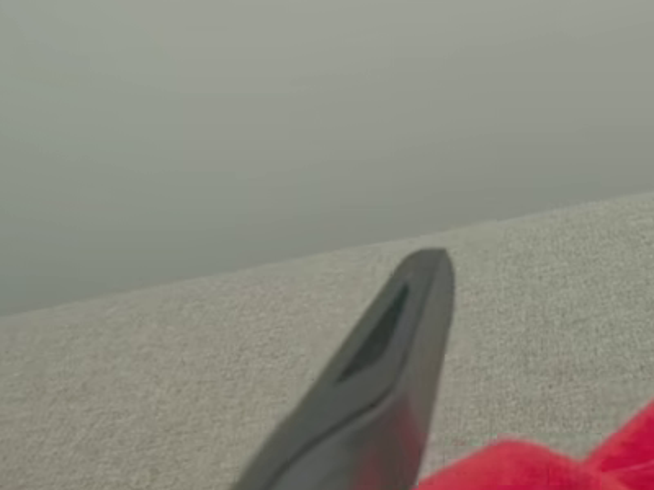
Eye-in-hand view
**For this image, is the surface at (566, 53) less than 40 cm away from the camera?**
no

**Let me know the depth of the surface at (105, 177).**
approx. 67.2 cm

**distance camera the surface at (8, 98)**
approx. 63.6 cm

